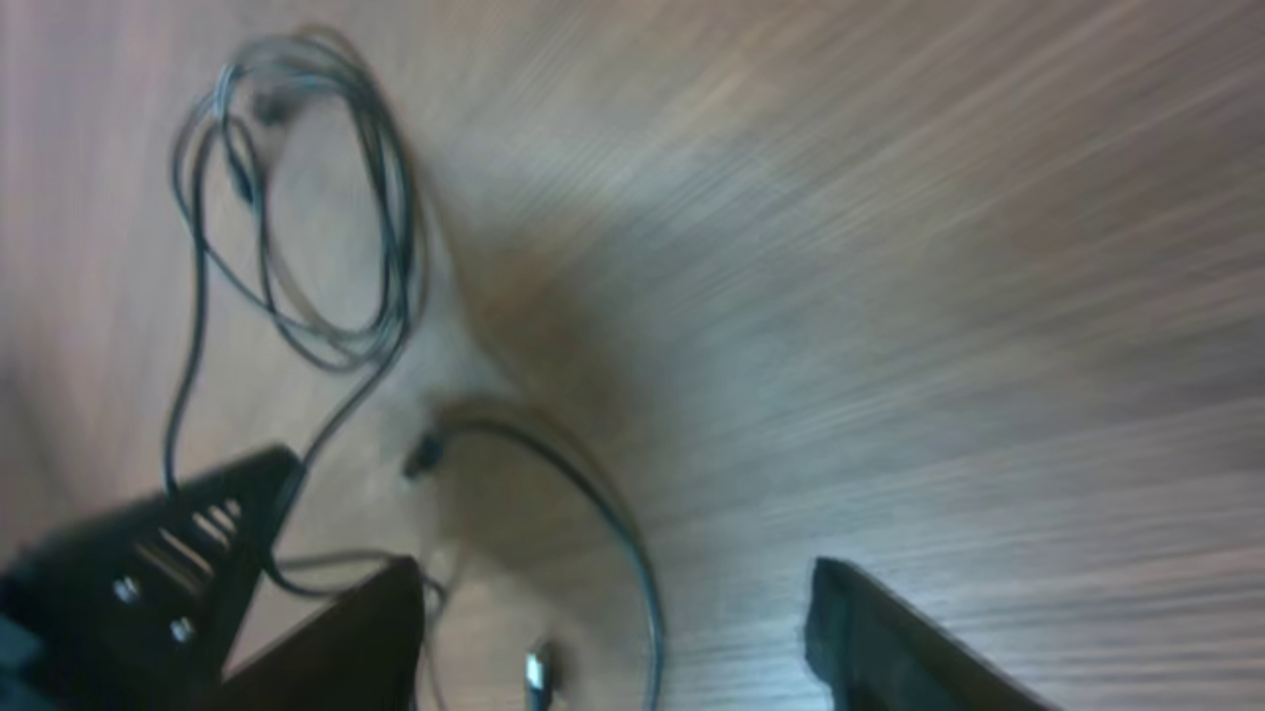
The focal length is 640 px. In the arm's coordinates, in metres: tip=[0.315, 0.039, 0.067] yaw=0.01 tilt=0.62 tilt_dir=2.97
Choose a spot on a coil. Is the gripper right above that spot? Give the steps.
Coil: pixel (396, 220)
Where the gripper would land: (808, 418)
Gap right in the image ≈ -0.156 m
Gap up in the image ≈ 0.036 m
Image right, in the arm's axes = (cos(yaw), sin(yaw)) = (cos(0.01), sin(0.01)) = (1.000, 0.010)
Image up, in the arm's axes = (-sin(yaw), cos(yaw)) = (-0.010, 1.000)
Move = gap right × image right + gap up × image up = -0.156 × (1.000, 0.010) + 0.036 × (-0.010, 1.000) = (-0.156, 0.034) m
Goal = tip + move = (0.315, 0.039) + (-0.156, 0.034) = (0.159, 0.073) m
Distance to move = √((-0.156)² + 0.034²) = 0.160 m
Lined up (within 0.02 m)? 0.160 ≥ 0.02, so no
